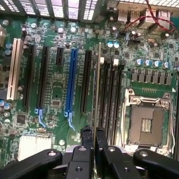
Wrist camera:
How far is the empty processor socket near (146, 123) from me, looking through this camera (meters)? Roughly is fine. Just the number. 0.27
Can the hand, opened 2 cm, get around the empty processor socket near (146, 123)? No.
